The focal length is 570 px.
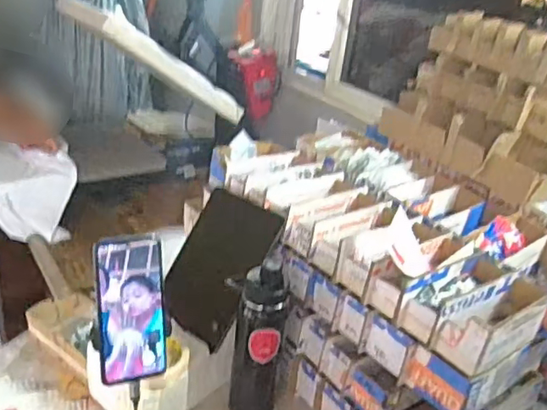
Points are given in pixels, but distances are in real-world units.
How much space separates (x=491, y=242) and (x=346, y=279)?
0.854ft

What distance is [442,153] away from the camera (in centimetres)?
113.4

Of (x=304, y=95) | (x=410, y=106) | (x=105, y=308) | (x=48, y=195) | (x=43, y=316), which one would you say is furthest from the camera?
(x=304, y=95)

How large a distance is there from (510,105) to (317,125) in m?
0.81

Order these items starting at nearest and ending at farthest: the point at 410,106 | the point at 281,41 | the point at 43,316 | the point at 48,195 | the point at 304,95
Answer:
the point at 43,316 < the point at 410,106 < the point at 48,195 < the point at 304,95 < the point at 281,41

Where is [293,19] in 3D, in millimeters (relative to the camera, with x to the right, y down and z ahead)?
(68, -645, 1977)

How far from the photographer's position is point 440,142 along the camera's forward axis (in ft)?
3.72

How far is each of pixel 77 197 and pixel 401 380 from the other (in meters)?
1.03

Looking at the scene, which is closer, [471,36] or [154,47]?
[471,36]

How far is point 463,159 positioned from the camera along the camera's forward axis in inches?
43.23

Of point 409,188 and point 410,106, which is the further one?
point 410,106

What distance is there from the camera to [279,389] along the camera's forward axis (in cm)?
94.9

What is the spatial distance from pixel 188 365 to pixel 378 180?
0.48 metres

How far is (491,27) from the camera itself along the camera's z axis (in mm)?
1107

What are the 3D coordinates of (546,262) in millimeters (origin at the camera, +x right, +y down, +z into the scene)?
(443, 93, 921)

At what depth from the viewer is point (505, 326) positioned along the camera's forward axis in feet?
2.34

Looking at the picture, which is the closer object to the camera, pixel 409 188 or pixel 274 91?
pixel 409 188

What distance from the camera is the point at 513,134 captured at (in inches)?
41.56

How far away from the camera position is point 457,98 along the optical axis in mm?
1172

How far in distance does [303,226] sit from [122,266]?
368 millimetres

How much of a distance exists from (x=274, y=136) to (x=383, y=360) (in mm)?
1208

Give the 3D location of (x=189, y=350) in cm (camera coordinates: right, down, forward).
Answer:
(-13.0, 22.6, 88.1)

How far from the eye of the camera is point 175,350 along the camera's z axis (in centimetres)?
87.3
